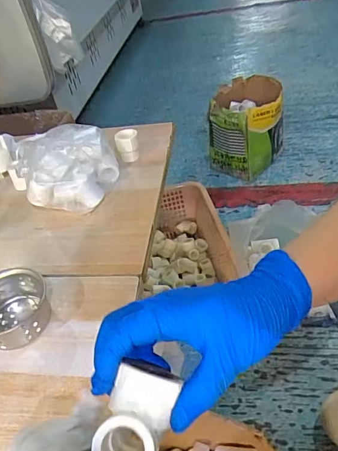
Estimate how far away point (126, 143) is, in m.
0.565
